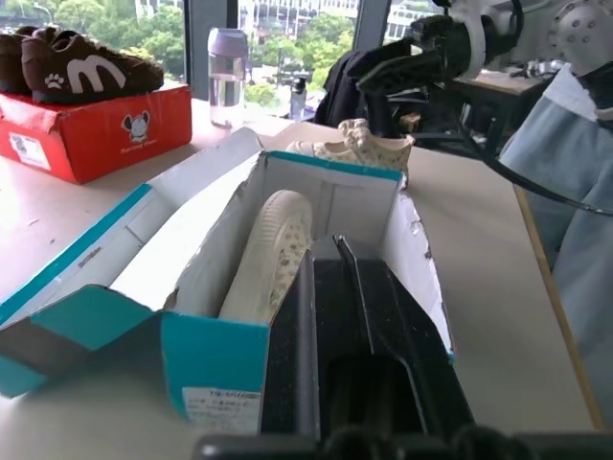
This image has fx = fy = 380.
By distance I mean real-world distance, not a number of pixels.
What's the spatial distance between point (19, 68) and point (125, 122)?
11.3cm
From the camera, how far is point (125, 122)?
45.3cm
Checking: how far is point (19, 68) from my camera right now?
40.0cm
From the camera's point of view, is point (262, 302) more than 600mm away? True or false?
false
